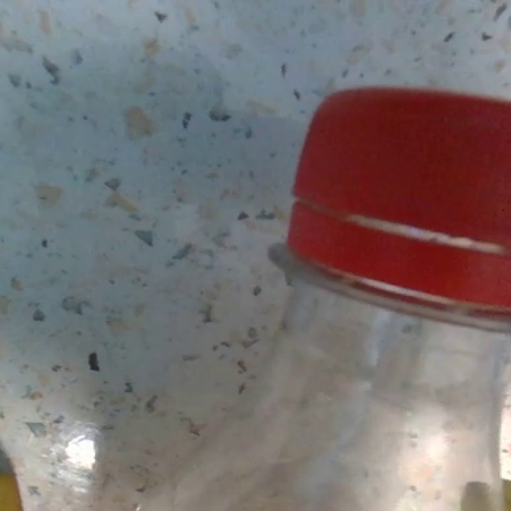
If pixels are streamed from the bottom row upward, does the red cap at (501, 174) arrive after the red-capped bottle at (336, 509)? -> Yes
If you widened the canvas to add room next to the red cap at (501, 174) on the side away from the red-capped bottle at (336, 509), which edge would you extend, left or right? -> Right
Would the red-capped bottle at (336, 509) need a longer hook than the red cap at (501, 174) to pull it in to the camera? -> Yes
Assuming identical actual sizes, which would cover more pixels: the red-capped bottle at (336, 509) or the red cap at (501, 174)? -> The red cap
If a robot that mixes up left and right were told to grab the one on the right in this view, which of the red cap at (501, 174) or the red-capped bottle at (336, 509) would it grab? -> The red-capped bottle
